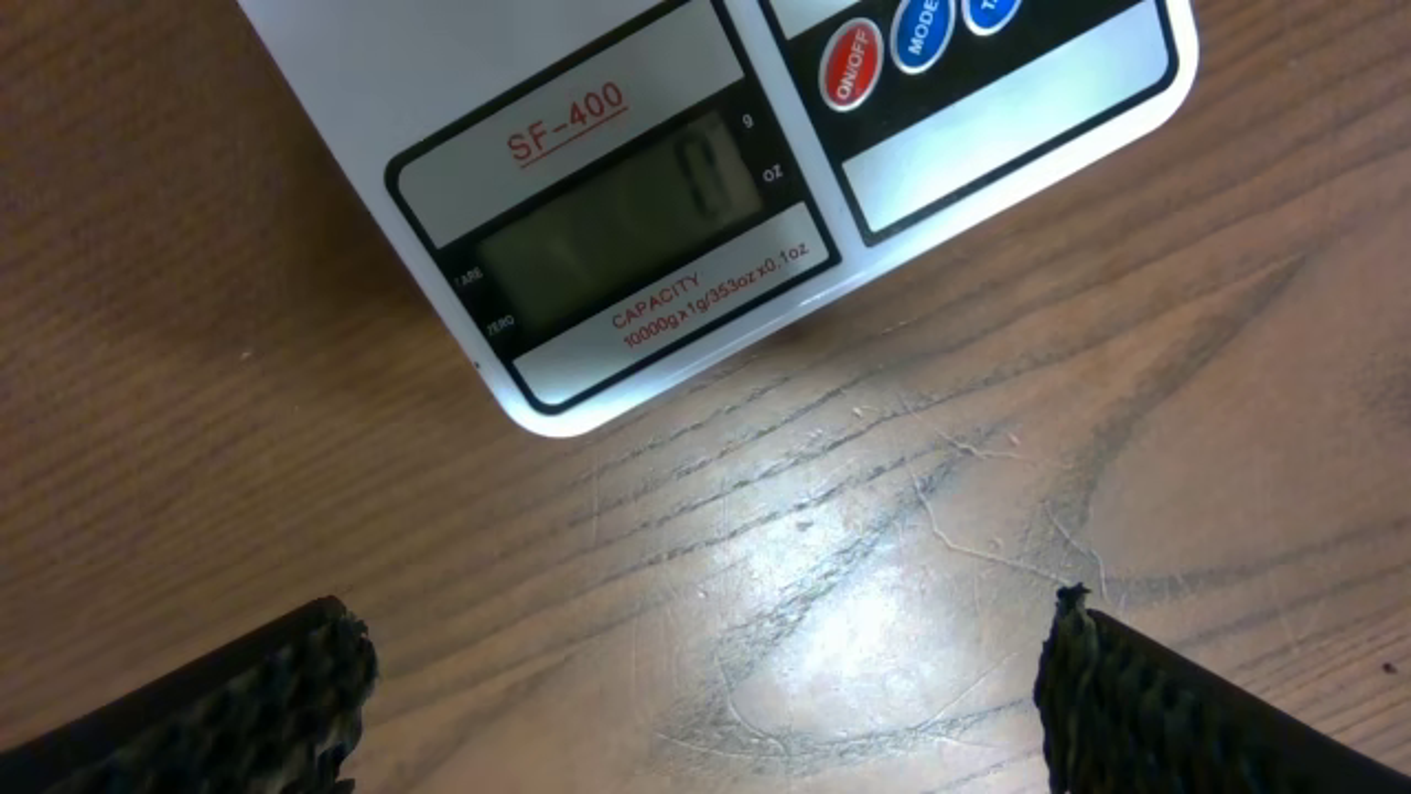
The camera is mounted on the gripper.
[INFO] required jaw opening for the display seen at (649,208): 2 cm
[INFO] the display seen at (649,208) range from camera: 13 cm
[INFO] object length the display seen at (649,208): 5 cm
